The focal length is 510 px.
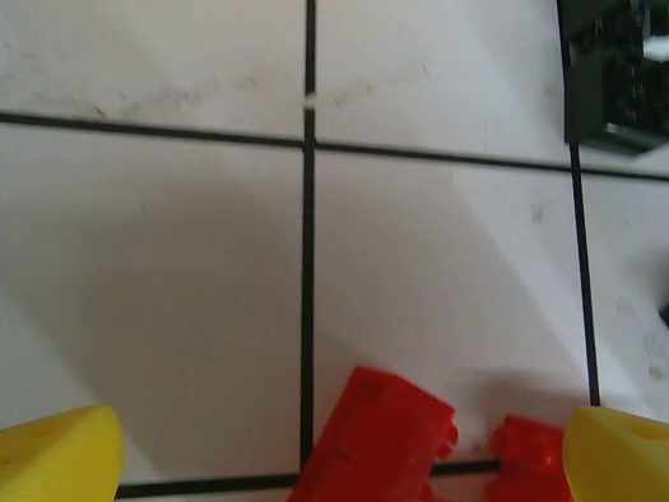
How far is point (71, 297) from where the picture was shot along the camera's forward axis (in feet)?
0.446

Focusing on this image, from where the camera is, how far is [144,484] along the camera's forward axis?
5.24 inches

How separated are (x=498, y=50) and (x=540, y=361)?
11.2 centimetres

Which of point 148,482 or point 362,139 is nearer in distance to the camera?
point 148,482

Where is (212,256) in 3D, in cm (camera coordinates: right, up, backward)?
(-3.6, -0.2, -14.7)

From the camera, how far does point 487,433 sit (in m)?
0.159

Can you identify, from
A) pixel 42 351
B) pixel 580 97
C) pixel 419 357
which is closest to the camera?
pixel 42 351

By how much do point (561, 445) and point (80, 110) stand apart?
0.540 feet

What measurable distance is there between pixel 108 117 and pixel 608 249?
0.568ft

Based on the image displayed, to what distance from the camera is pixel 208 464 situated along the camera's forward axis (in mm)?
138

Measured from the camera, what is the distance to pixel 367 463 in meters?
0.118

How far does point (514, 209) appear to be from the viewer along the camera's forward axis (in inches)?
6.87

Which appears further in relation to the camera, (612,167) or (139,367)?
(612,167)

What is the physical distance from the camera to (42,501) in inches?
2.78

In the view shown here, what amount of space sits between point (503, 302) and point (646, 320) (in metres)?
0.059

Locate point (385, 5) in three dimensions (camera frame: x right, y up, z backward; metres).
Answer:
(0.018, 0.086, -0.174)

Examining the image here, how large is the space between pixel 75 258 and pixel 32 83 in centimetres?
5.2

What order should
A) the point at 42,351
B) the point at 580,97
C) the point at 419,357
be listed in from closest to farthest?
1. the point at 42,351
2. the point at 419,357
3. the point at 580,97

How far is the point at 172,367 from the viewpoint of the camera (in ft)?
0.457

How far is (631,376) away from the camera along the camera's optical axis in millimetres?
176

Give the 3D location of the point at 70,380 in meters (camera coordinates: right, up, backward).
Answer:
(-0.070, -0.034, -0.133)

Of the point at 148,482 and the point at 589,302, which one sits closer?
the point at 148,482

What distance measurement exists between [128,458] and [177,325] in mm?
37
